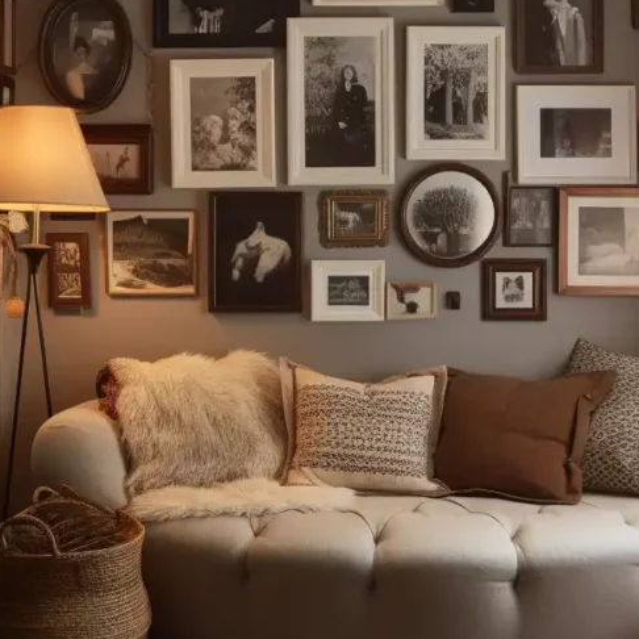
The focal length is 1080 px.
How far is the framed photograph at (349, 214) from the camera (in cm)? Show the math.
Edges: (318, 218), (389, 218)
Real span ≈ 26.5 cm
Span in pixels = 389 − 318 = 71 px
Distance = focal length × real span / span in pixels = 1080 × 26.5 / 71 = 403.1 cm
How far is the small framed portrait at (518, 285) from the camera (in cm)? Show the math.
Edges: (480, 289), (546, 289)
Real span ≈ 24.6 cm
Span in pixels = 546 − 480 = 66 px
Distance = focal length × real span / span in pixels = 1080 × 24.6 / 66 = 402.5 cm
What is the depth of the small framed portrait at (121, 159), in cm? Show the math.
Edges: (81, 131), (153, 131)
Real span ≈ 26.5 cm
Span in pixels = 153 − 81 = 72 px
Distance = focal length × real span / span in pixels = 1080 × 26.5 / 72 = 397.5 cm
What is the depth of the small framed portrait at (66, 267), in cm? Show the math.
Edges: (68, 232), (71, 312)
Real span ≈ 29.7 cm
Span in pixels = √((71 − 68)² + (312 − 232)²) = 80 px
Distance = focal length × real span / span in pixels = 1080 × 29.7 / 80 = 400.9 cm
